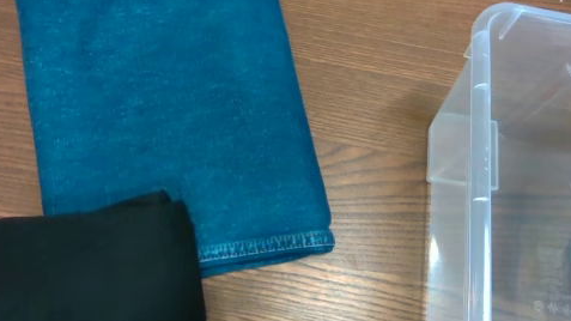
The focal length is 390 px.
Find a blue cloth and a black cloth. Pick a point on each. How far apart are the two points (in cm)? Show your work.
Blue cloth: at (164, 97), depth ~ 32.3 cm
Black cloth: at (87, 271), depth ~ 25.7 cm
Gap across the image ~ 13.7 cm
Depth gap = 32.3 - 25.7 = 6.6 cm
Distance = sqrt(gap across the image**2 + depth gap**2) = sqrt(13.7**2 + 6.6**2) = 15.2 cm
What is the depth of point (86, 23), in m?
0.331
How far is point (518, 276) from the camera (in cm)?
36.4
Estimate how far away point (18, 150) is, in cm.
35.3
